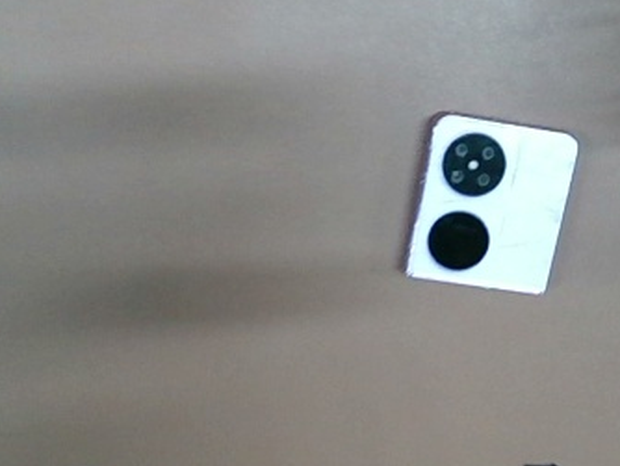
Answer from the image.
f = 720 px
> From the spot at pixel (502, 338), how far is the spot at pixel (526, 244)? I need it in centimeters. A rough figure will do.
6 centimeters
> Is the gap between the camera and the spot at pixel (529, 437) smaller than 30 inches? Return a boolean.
true
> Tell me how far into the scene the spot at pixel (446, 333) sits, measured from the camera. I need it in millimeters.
388 millimeters
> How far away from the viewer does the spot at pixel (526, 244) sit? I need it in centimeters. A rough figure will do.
37 centimeters
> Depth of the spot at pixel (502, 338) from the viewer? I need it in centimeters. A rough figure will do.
39 centimeters
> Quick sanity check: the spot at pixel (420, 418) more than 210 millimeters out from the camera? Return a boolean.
true
